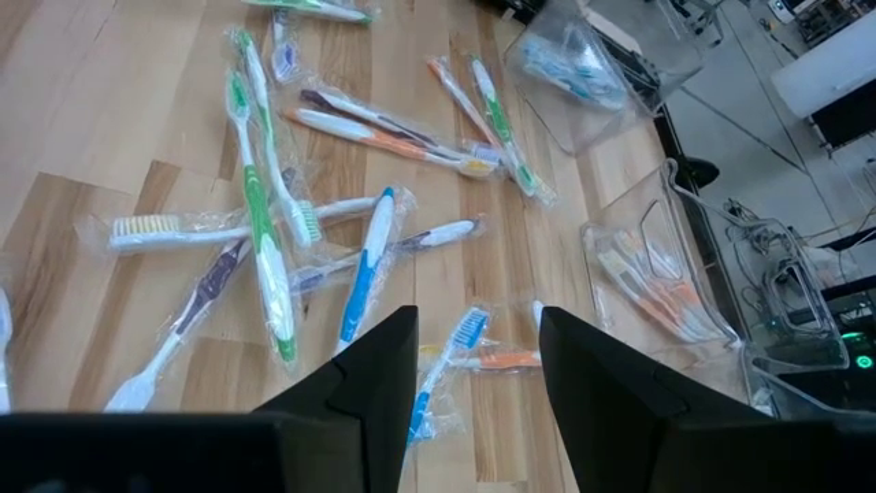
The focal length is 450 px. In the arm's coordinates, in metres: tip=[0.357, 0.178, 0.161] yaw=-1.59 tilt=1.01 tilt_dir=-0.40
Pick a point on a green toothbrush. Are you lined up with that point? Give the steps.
Green toothbrush: pixel (268, 255)
Going straight down, the gripper lands at: (288, 427)
Gap right in the image ≈ -0.034 m
Gap up in the image ≈ 0.082 m
Image right, in the arm's axes = (cos(yaw), sin(yaw)) = (cos(-1.59), sin(-1.59)) = (-0.019, -1.000)
Image up, in the arm's axes = (-sin(yaw), cos(yaw)) = (1.000, -0.019)
Move = gap right * image right + gap up * image up = -0.034 * (-0.019, -1.000) + 0.082 * (1.000, -0.019) = (0.083, 0.032) m
Goal = tip + move = (0.357, 0.178) + (0.083, 0.032) = (0.440, 0.210) m
Distance to move = sqrt(0.083^2 + 0.032^2) = 0.089 m
Lined up (within 0.02 m)? 0.089 >= 0.02, so no
